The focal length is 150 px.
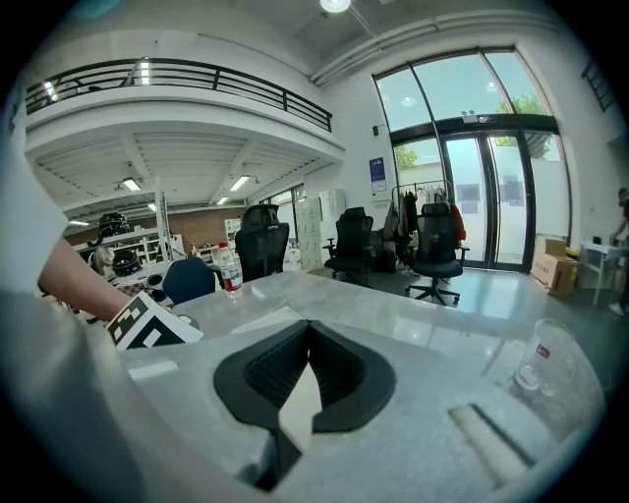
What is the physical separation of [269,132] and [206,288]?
7.129 ft

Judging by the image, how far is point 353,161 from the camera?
2.862m

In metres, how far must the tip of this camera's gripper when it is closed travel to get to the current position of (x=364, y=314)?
0.331

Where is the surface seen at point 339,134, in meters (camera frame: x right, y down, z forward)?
(0.601, -2.654, 2.905)

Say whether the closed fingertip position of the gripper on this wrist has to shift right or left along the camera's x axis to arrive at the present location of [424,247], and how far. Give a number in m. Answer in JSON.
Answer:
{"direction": "right", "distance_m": 1.342}

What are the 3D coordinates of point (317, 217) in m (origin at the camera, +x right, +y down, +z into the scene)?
(0.099, -0.709, 3.313)

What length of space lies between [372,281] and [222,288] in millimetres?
2051

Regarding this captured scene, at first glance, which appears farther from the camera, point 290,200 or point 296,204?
point 290,200

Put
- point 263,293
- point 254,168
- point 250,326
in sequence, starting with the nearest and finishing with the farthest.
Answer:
point 250,326 < point 263,293 < point 254,168

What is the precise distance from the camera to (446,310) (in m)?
0.311

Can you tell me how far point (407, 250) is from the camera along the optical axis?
2269mm

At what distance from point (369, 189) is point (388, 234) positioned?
1.012 meters

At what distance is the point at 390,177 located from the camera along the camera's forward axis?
8.011 feet

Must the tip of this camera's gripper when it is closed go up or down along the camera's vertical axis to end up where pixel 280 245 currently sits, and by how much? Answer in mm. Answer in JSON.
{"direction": "up", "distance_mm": 84}

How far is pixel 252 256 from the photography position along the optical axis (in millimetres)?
962

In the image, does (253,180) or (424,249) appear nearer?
(424,249)

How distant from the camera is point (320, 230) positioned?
129.34 inches

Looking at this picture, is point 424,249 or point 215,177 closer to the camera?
point 424,249

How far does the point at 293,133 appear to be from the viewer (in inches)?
80.78

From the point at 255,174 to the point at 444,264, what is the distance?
454.0cm

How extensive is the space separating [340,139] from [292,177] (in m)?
1.746

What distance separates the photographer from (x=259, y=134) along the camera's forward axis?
1.739 m

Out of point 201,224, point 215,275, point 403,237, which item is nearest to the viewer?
point 215,275

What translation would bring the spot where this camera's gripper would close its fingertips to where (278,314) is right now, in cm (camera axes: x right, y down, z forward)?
(-6.6, 8.6, 18.6)

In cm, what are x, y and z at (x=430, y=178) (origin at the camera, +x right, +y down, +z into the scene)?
(213.8, -128.7, 213.9)

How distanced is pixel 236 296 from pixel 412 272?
2744mm

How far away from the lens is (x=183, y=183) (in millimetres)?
3091
